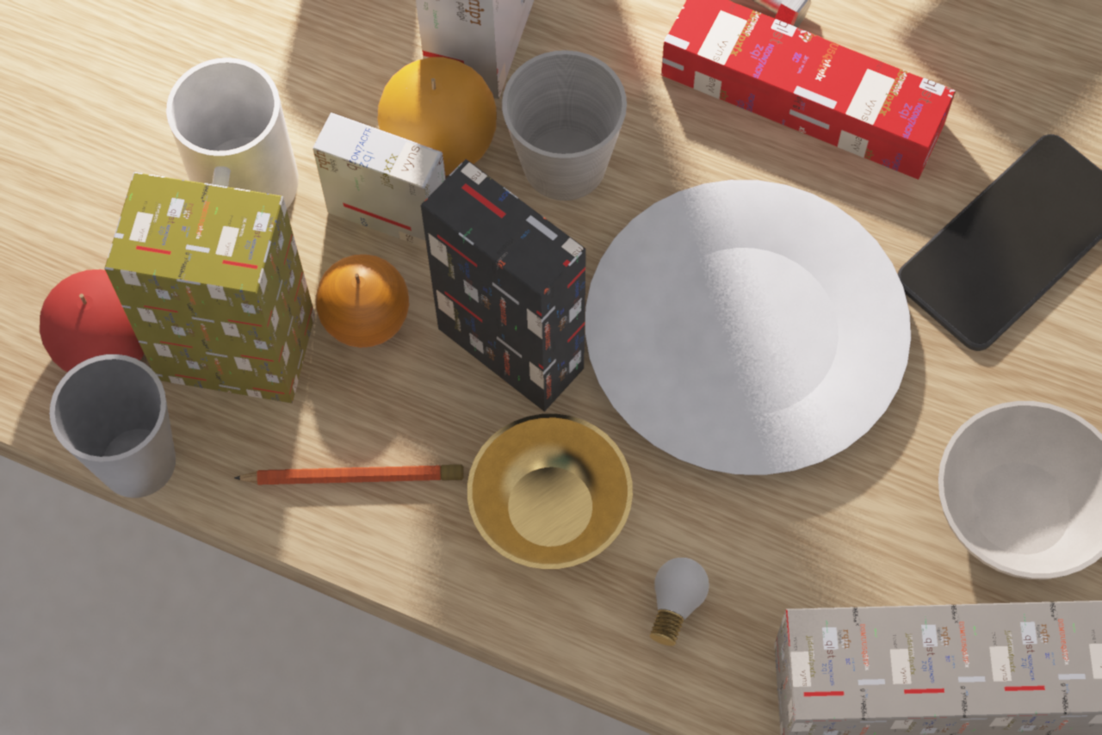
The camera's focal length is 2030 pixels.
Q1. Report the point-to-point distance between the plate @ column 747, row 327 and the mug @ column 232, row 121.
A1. roughly 0.37 m

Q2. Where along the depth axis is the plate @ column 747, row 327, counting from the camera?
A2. roughly 1.32 m

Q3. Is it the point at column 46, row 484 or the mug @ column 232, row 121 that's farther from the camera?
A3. the point at column 46, row 484

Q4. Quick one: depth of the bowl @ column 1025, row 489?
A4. roughly 1.27 m

